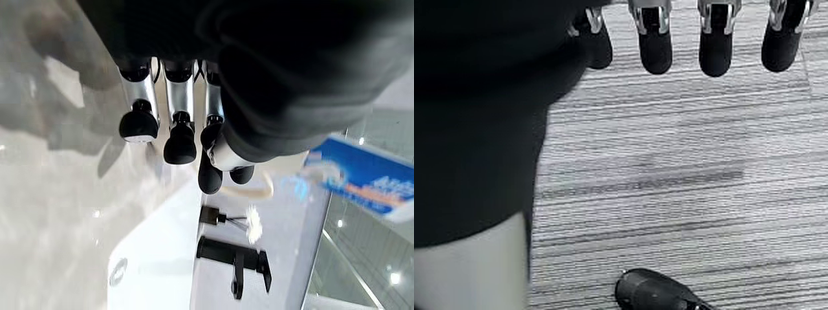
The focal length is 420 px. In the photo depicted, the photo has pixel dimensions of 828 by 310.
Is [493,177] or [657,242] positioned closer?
[493,177]

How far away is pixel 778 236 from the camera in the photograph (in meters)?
0.56

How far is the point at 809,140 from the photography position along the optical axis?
0.59 metres

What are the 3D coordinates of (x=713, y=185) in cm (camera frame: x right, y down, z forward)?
(13.4, 4.4, 59.3)

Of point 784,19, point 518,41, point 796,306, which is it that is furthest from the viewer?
point 796,306

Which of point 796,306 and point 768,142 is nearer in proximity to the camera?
point 796,306

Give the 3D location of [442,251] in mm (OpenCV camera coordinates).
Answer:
(-26, 14, 68)

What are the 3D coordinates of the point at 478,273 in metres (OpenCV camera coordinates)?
(-0.023, 0.019, 0.073)

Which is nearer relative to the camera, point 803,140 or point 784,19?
point 784,19

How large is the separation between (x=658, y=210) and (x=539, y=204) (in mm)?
167

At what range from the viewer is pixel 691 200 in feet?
1.94

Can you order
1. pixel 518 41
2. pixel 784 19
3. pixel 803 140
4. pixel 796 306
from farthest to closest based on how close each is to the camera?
pixel 803 140, pixel 796 306, pixel 784 19, pixel 518 41

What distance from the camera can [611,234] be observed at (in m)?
0.59

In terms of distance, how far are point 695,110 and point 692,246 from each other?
0.20 m

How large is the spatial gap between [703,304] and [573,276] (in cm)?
17.9

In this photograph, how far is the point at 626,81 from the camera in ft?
2.15

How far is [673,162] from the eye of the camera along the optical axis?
0.61 metres

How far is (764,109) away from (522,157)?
0.60 metres

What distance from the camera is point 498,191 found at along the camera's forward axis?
0.07 metres

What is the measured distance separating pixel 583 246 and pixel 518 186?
1.751 ft

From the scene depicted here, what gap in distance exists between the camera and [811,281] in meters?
0.54

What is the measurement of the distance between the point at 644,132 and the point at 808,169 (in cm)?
24.8

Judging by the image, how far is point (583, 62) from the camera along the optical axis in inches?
2.90
